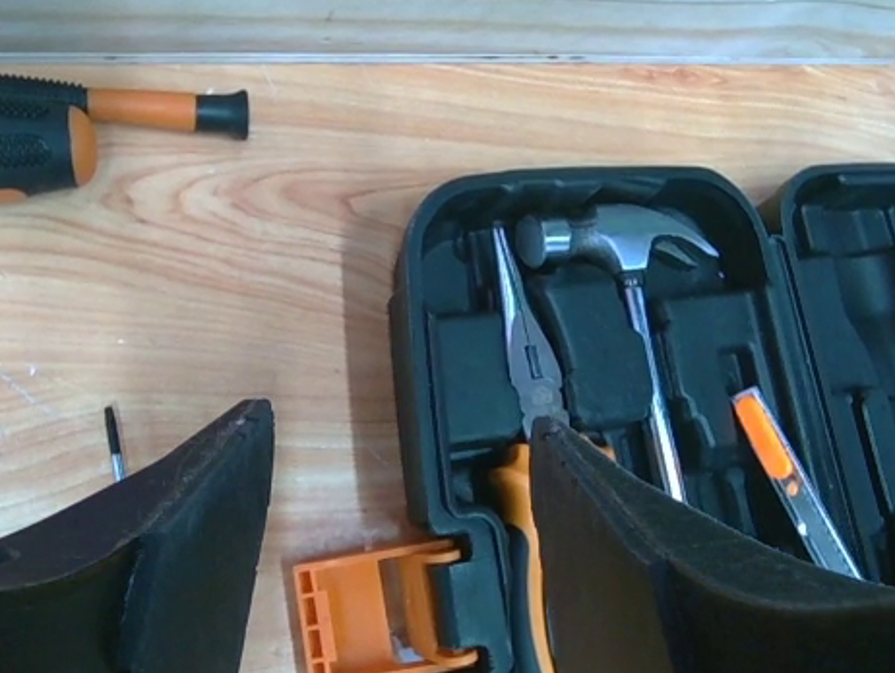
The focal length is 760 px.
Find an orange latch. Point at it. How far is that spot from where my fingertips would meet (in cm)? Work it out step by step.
Where the fingertips would meet: pixel (399, 428), depth ≈ 14.9 cm
Orange latch: pixel (349, 594), depth ≈ 22.4 cm
Ahead = object depth - fingertip depth = 22.4 - 14.9 = 7.5 cm
Right of the fingertips ≈ -1.5 cm
Down from the fingertips ≈ 5.9 cm
Distance = √(ahead² + right² + down²) = √(7.5² + (-1.5)² + 5.9²) = 9.7 cm
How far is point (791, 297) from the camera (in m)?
0.27
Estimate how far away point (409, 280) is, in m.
0.22
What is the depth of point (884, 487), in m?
0.28
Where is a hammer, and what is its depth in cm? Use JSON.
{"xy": [617, 235], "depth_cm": 25.9}
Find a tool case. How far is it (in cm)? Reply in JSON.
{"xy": [853, 297], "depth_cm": 30.7}
